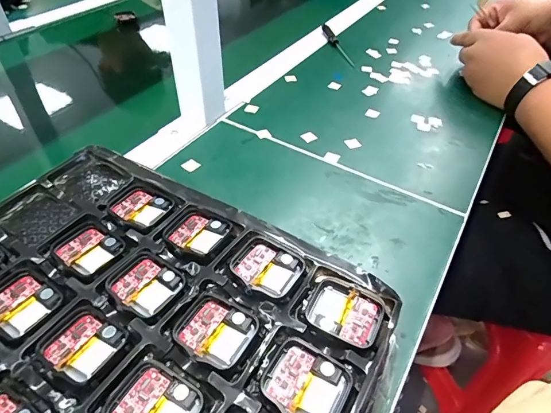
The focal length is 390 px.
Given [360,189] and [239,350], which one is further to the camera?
[360,189]

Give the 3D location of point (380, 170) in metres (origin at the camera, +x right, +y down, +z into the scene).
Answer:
(0.114, -0.039, 0.423)

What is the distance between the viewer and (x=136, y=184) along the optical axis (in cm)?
31.2

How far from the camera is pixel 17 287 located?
9.61 inches

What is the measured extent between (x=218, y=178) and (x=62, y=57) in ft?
3.694

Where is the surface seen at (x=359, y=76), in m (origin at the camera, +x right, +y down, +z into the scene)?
(0.123, -0.192, 0.576)

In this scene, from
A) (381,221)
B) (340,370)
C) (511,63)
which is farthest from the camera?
(511,63)

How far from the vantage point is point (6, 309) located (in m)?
0.234

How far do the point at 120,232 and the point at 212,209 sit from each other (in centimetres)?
6.7

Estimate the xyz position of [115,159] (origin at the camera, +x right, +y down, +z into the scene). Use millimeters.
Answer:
(-135, -40, 329)

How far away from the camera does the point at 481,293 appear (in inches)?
23.25

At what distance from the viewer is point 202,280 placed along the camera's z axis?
24.5 cm

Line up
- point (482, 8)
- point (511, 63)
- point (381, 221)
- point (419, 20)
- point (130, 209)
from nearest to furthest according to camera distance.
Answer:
point (130, 209) → point (381, 221) → point (511, 63) → point (482, 8) → point (419, 20)

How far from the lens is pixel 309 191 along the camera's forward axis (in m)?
0.399

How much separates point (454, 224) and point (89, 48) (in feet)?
4.192

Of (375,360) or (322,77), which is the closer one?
(375,360)

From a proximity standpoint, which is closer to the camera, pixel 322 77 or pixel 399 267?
pixel 399 267

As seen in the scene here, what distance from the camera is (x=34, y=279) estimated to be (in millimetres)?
249

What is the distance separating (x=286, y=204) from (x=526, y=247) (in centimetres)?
39.7

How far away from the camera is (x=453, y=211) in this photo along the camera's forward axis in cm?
38.5

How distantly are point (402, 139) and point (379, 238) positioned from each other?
6.58 inches

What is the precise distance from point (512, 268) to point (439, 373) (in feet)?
1.356

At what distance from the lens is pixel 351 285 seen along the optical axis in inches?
9.62
